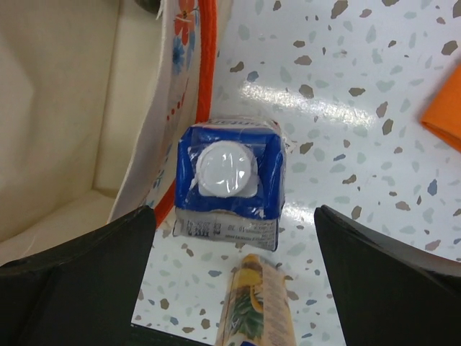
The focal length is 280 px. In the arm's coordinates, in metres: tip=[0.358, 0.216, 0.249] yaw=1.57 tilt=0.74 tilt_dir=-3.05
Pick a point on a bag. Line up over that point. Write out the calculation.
Bag: at (85, 64)
Where the gripper would land: (234, 208)
Error right in the image ≈ -0.178 m
Error up in the image ≈ 0.118 m
Image right, in the arm's axes = (cos(yaw), sin(yaw)) = (cos(1.57), sin(1.57)) = (0.001, 1.000)
Image up, in the arm's axes = (-sin(yaw), cos(yaw)) = (-1.000, 0.001)
Move = error right × image right + error up × image up = -0.178 × (0.001, 1.000) + 0.118 × (-1.000, 0.001) = (-0.118, -0.178) m
Goal = tip + move = (0.358, 0.216) + (-0.118, -0.178) = (0.240, 0.038) m
Length of the move = √((-0.118)² + (-0.178)²) = 0.214 m
Lined up before moving (within 0.02 m)? 0.214 ≥ 0.02, so no
